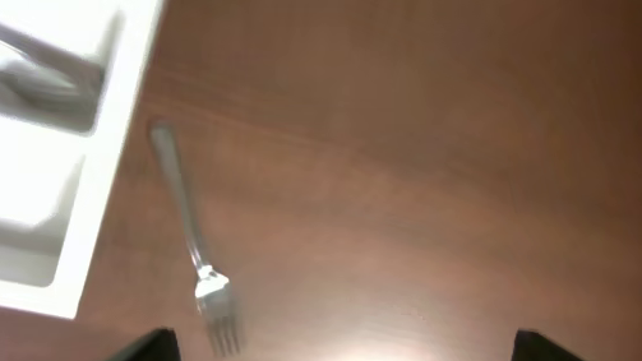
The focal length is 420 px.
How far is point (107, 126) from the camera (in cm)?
27.5
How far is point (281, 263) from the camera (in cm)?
35.5
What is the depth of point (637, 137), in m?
0.44
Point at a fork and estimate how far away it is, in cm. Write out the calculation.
Pixel: (212, 288)
Edges: (165, 121), (230, 355)
Size in the image = √((230 - 165)² + (355 - 121)²) = 243 px
Real size ≈ 20.0 cm
Depth = focal length × real size / size in the image = 420 × 20.0 / 243 = 34.6 cm
